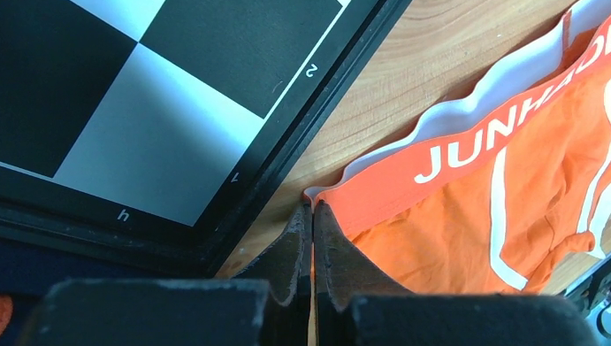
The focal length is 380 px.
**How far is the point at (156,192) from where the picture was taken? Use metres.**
0.097 meters from the camera.

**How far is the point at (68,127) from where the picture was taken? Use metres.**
0.080 meters from the camera.

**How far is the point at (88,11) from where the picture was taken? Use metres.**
0.072 meters from the camera.

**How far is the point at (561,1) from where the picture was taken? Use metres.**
0.169 meters from the camera.

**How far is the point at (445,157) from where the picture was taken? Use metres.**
0.168 meters from the camera.

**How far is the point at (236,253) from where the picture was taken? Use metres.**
0.147 meters from the camera.

